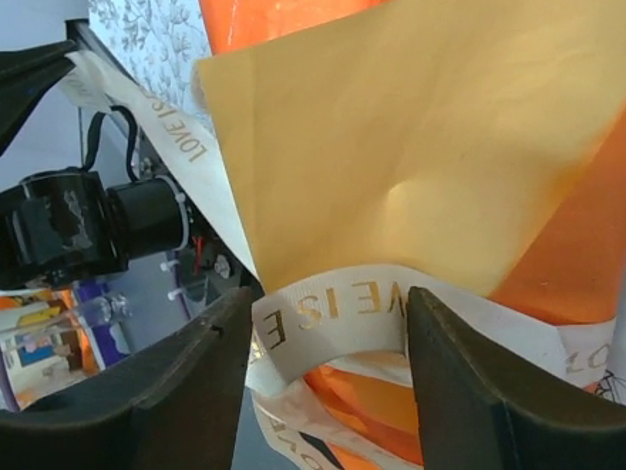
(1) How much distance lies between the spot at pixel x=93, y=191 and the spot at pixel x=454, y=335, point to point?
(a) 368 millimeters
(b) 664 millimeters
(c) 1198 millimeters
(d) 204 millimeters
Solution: a
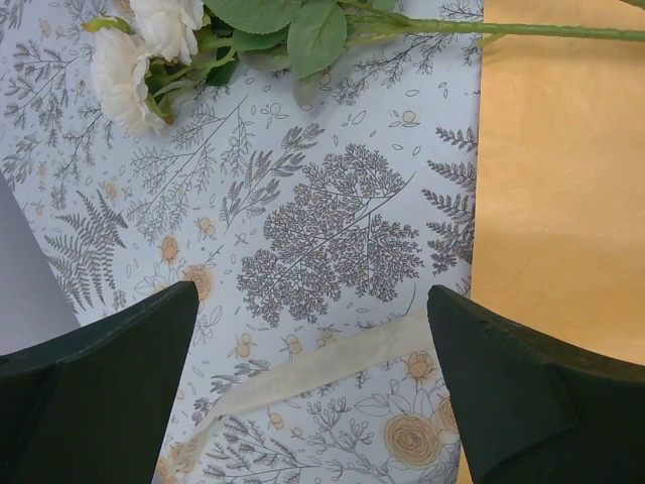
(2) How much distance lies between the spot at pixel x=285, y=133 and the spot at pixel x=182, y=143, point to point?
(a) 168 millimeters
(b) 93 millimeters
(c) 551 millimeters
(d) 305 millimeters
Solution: b
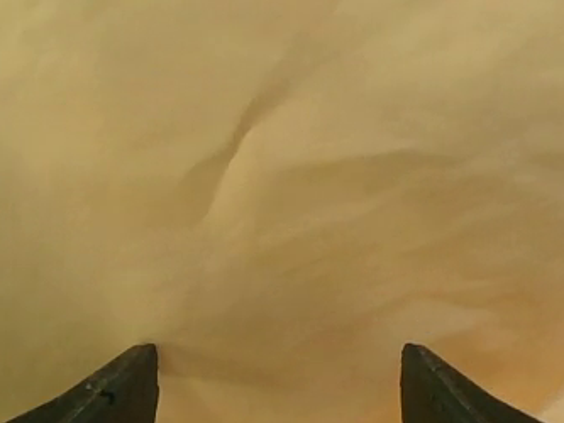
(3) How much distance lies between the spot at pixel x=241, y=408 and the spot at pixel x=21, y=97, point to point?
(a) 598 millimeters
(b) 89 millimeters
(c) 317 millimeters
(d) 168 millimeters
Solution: b
